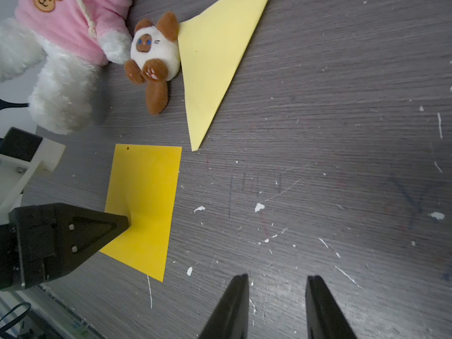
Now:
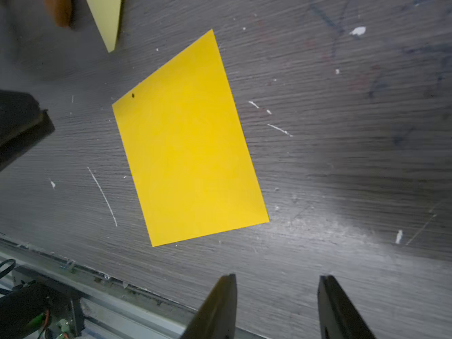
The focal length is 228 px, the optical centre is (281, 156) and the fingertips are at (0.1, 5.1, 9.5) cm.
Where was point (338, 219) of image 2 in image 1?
out of view
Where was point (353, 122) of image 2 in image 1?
[426, 296]
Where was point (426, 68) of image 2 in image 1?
out of view
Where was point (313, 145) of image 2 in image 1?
[380, 304]
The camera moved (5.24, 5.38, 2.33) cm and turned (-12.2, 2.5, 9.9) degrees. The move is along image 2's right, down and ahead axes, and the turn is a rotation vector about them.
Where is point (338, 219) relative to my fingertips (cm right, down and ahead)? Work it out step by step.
In image 1: out of view, so can't triangulate
Depth ≈ 15.1 cm
Right of the camera ≈ 3.8 cm
Down from the camera ≈ 3.9 cm
Offset = (right, down, depth) − fingertips = (3.8, 3.9, 15.1) − (0.1, 5.1, 9.5) = (3.7, -1.2, 5.6) cm
Between the fingers? no
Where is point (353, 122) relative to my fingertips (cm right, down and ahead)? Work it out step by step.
In image 1: (426, 296)
Lens distortion: small, but non-square pixels can throw off triangulation
Depth ≈ 14.0 cm
Right of the camera = (x − centre x) × depth / focal length = (353 − 281) × 14.0 / 228 = 4.4 cm
Down from the camera = (y − centre y) × depth / focal length = (122 − 156) × 14.0 / 228 = -2.1 cm
Offset = (right, down, depth) − fingertips = (4.4, -2.1, 14.0) − (0.1, 5.1, 9.5) = (4.3, -7.2, 4.5) cm
Between the fingers? no
